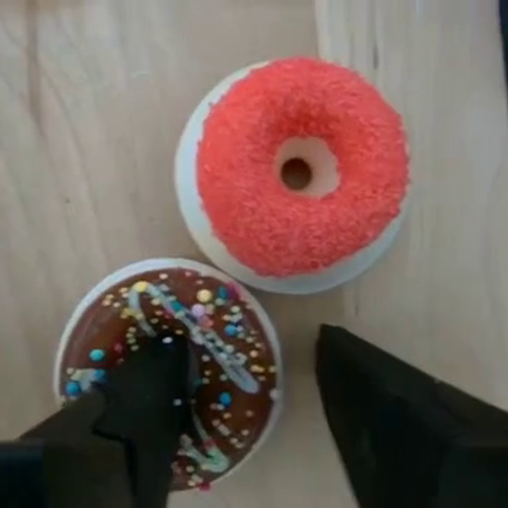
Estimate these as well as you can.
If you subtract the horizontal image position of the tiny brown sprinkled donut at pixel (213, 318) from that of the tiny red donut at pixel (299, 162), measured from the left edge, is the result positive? yes
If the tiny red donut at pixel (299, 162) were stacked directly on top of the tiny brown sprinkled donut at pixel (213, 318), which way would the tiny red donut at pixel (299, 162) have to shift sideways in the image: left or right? left
